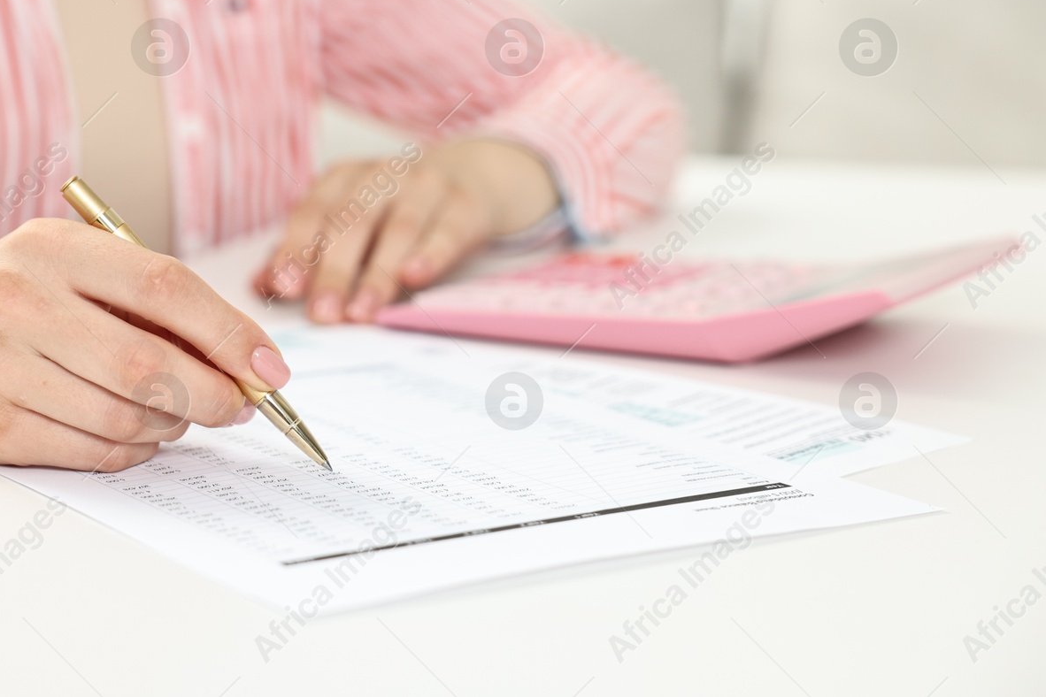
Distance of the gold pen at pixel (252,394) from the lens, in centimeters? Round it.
Roughly 54 centimeters
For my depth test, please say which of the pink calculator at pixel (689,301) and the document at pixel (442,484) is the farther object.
The pink calculator
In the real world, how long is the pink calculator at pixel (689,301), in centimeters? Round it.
Roughly 23 centimeters
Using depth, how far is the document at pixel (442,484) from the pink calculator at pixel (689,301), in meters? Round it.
Roughly 0.17 meters
